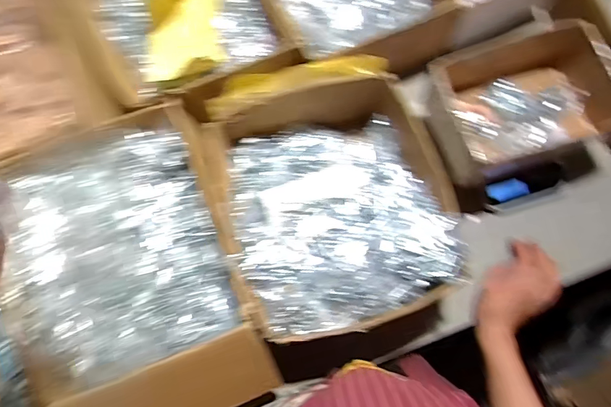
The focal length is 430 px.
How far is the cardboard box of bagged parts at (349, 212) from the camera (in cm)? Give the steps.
Edges: (295, 90), (381, 356)
Real size ≈ 38.2 cm
Apparent size = √((381 - 295)² + (356 - 90)²) = 280 px
Distance from the camera = focal length · real size / apparent size = 430 · 38.2 / 280 = 58.7 cm
